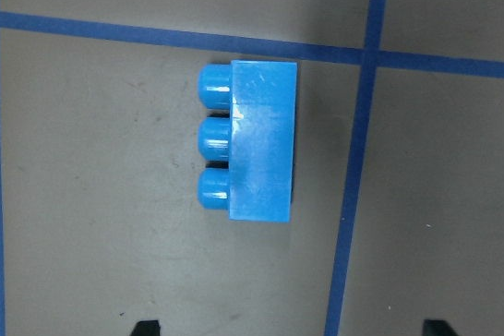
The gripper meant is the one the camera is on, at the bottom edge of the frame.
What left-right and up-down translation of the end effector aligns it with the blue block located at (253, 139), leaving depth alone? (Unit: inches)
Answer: left 0.7 inches; up 2.6 inches
